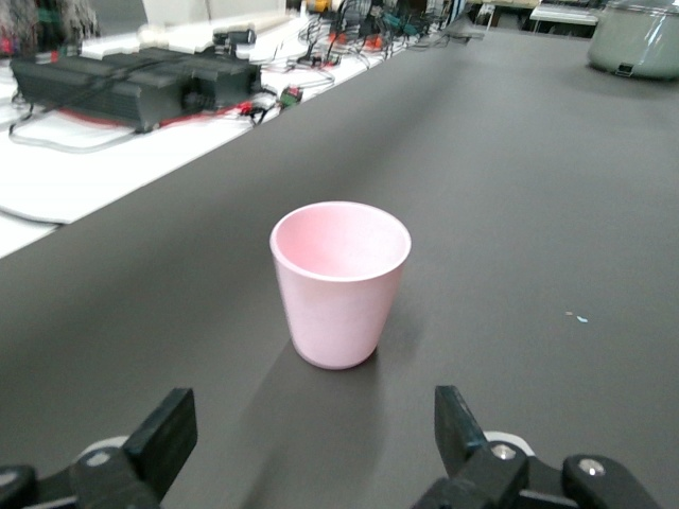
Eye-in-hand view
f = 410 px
How wide is the pink cup, for grasping purposes?
A. 6.7 centimetres
B. 1.5 centimetres
C. 3.1 centimetres
D. 14.3 centimetres
Answer:
A.
The pink cup: how long?
A. 10.0 centimetres
B. 6.7 centimetres
C. 22.3 centimetres
D. 14.9 centimetres
Answer:
A.
Tell me the distance between the camera and the pink cup.
A. 12.3 centimetres
B. 56.9 centimetres
C. 122.1 centimetres
D. 26.5 centimetres
Answer:
D.
